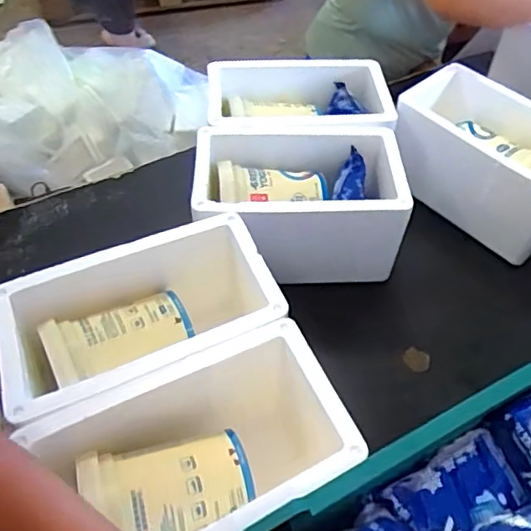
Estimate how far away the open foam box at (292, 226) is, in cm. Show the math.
Endpoints: (191, 205), (413, 205)
Physical size ≈ 29.3 cm
Size in pixels = 413 - 191 = 222 px
Focal length ≈ 560 px
Distance = focal length × physical size / size in pixels = 560 × 29.3 / 222 = 73.9 cm
